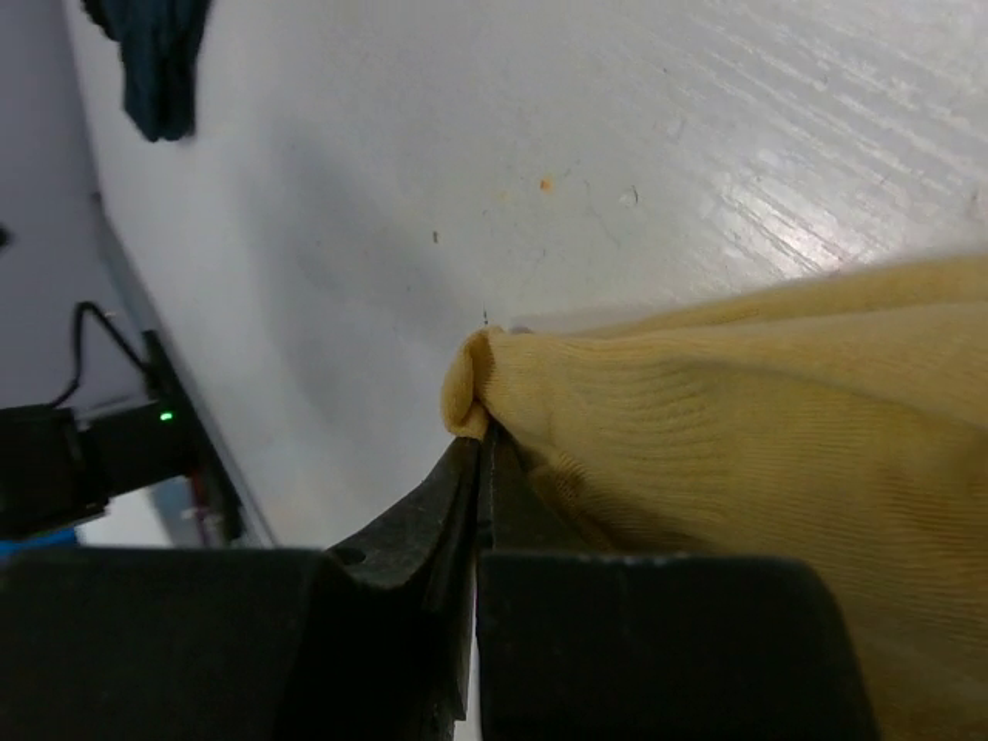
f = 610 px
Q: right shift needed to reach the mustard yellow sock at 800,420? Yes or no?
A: yes
